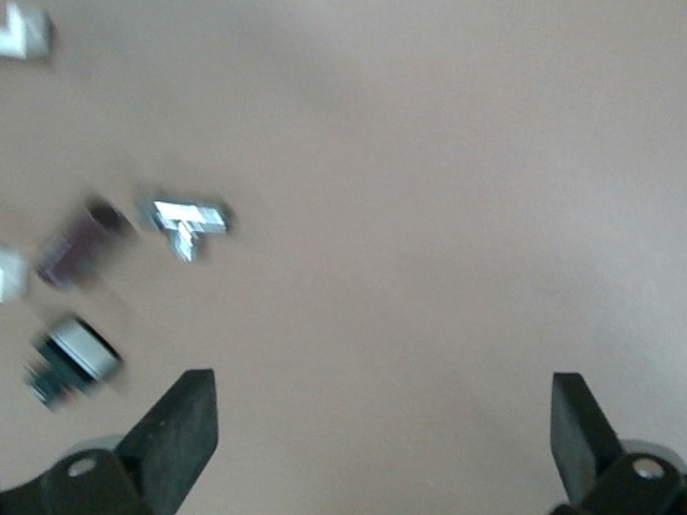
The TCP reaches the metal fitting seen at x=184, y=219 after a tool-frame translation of 0.151 m left, 0.021 m up and 0.227 m forward.
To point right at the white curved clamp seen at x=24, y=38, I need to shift 0.248 m left and 0.142 m up.
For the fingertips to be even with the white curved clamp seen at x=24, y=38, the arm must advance 0.218 m.
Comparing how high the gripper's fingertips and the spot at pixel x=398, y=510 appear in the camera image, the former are higher.
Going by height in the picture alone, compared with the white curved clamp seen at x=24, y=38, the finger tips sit lower.
